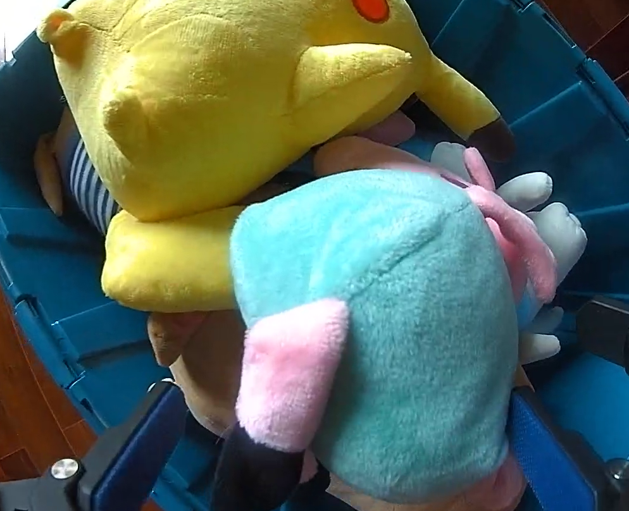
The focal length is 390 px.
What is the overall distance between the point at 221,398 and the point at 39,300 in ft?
0.461

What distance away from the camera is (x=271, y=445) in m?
0.082

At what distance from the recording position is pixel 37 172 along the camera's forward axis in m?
0.277

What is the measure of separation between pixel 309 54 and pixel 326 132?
3.9cm

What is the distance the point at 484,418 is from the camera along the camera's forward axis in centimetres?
8.6

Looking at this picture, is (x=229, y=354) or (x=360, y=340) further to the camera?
(x=229, y=354)

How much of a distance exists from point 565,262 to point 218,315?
0.884 feet

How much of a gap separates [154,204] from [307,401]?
12.1 centimetres

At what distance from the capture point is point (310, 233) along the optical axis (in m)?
0.094

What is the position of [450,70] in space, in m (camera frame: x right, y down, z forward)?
(0.091, -0.128, 0.234)

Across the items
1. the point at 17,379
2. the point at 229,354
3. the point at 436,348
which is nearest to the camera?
the point at 436,348

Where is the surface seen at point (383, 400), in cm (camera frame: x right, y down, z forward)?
(1.6, 3.3, 8.3)

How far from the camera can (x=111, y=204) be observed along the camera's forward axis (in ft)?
0.858

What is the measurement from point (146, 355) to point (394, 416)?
23.9 cm

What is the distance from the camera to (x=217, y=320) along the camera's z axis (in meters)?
0.182

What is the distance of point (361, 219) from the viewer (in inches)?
3.60

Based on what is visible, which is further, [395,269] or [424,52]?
[424,52]

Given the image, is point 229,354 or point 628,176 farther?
point 628,176

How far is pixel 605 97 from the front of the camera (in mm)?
196

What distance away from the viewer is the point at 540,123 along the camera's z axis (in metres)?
0.267

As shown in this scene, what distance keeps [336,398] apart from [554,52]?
269 millimetres

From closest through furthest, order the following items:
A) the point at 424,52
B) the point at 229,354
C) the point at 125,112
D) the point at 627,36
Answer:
the point at 125,112
the point at 229,354
the point at 424,52
the point at 627,36

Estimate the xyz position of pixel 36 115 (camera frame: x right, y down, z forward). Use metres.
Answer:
(-0.259, -0.133, 0.276)
